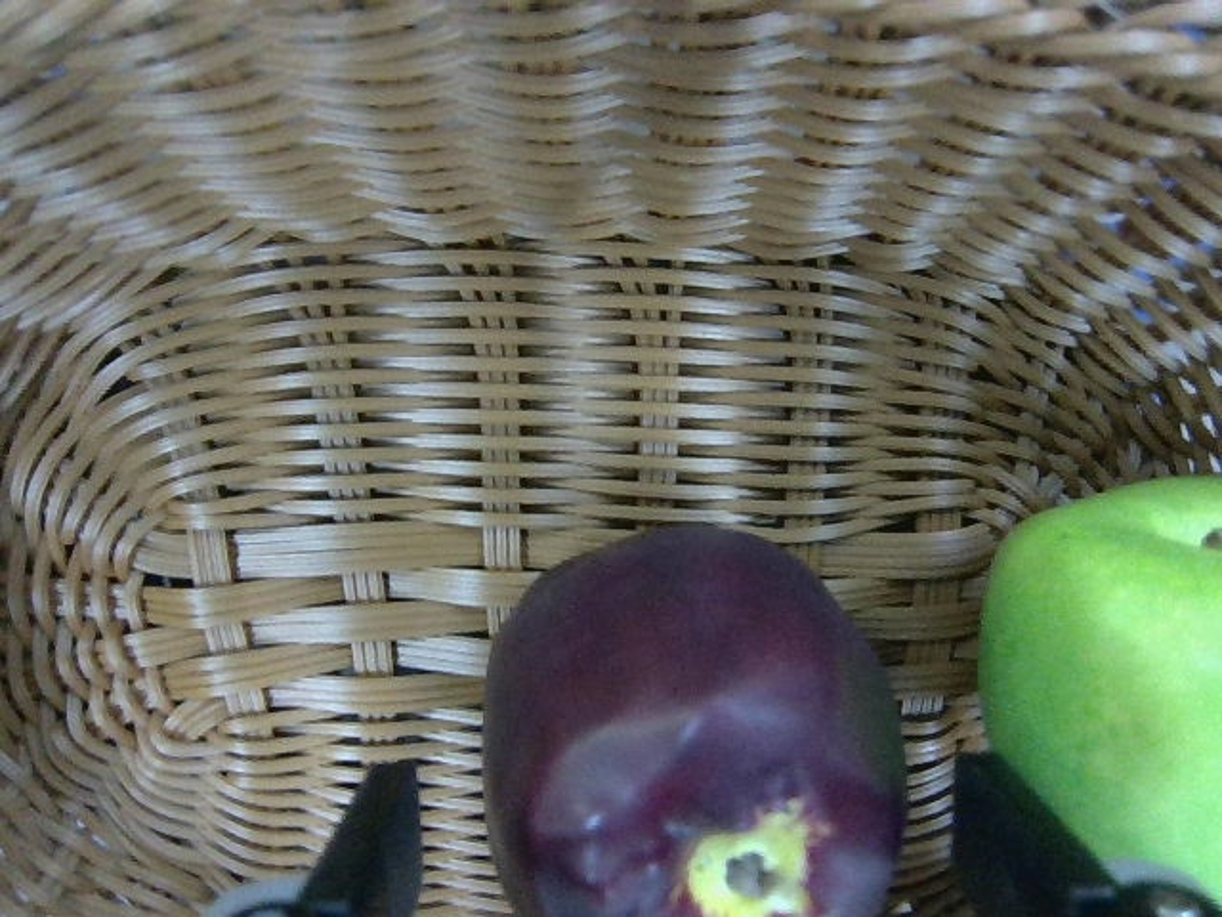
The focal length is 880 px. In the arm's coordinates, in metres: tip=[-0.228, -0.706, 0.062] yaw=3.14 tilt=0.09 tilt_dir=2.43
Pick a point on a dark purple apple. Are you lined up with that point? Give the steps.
Dark purple apple: at (688, 726)
Going straight down, the gripper lands at: (682, 784)
Gap right in the image ≈ -0.003 m
Gap up in the image ≈ 0.025 m
Image right, in the arm's axes = (cos(yaw), sin(yaw)) = (cos(3.14), sin(3.14)) = (-1.000, 0.002)
Image up, in the arm's axes = (-sin(yaw), cos(yaw)) = (-0.002, -1.000)
Move = gap right * image right + gap up * image up = -0.003 * (-1.000, 0.002) + 0.025 * (-0.002, -1.000) = (0.003, -0.025) m
New position = tip + move = (-0.228, -0.706) + (0.003, -0.025) = (-0.225, -0.731) m
Distance to move = sqrt(0.003^2 + (-0.025)^2) = 0.025 m
Lined up (within 0.02 m)? 0.025 >= 0.02, so no
